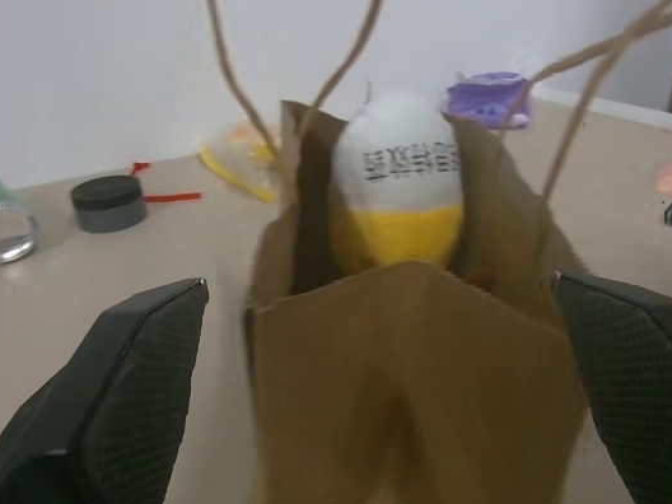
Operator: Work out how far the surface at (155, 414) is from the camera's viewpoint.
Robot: about 7.3 cm
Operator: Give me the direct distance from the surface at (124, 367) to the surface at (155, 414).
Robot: about 1.2 cm
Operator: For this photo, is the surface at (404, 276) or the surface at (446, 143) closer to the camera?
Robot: the surface at (404, 276)
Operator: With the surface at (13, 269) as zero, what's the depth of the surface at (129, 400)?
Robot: about -35.5 cm
